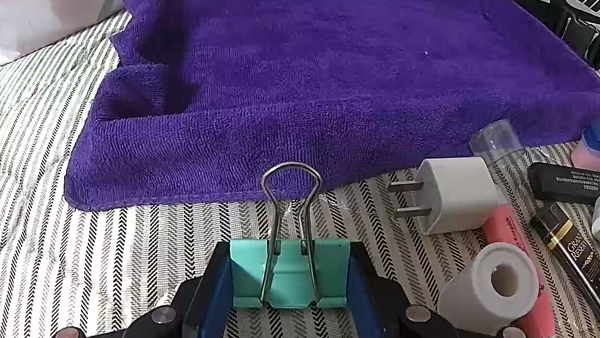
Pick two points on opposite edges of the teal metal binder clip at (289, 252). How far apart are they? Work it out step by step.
Actual size ≈ 5.6 cm
Opposite edges: (289, 161), (289, 308)
Size in the image = 308 - 161 = 147 px
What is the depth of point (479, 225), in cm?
12.6
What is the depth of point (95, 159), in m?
0.123
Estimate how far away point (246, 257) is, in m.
0.111
